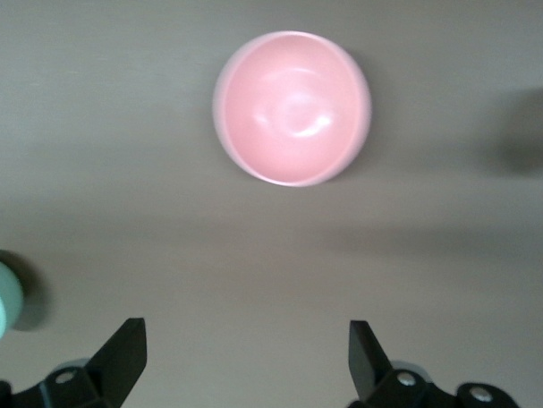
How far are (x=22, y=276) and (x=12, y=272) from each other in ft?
0.061

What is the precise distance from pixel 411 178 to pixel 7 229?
53.7cm

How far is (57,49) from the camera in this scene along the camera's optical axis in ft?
1.308

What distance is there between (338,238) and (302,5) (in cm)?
24.5

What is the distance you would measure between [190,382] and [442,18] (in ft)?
1.770

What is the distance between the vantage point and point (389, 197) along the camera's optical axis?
1.214 ft

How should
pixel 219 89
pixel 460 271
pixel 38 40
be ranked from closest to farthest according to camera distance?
pixel 219 89 → pixel 460 271 → pixel 38 40

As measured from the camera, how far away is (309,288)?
41.8cm

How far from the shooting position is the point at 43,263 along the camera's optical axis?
0.489m

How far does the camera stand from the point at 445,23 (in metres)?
0.317

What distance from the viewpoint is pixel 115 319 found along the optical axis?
0.491 meters

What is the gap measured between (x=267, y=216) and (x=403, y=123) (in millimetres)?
177

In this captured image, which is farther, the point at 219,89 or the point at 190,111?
the point at 190,111

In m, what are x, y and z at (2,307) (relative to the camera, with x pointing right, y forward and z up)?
(-0.348, 0.447, -0.134)

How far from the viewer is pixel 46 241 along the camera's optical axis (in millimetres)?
477

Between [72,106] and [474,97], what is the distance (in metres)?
0.443

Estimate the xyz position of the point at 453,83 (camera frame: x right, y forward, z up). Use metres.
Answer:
(0.175, 0.329, 0.116)

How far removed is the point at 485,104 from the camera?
0.328 meters

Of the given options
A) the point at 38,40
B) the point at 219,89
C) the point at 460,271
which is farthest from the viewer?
the point at 38,40

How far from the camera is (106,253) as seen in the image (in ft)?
1.520

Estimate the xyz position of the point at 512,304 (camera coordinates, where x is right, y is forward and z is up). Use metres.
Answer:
(0.264, 0.374, -0.110)

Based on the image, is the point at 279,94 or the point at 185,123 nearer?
the point at 279,94

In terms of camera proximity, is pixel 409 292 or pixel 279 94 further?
pixel 409 292
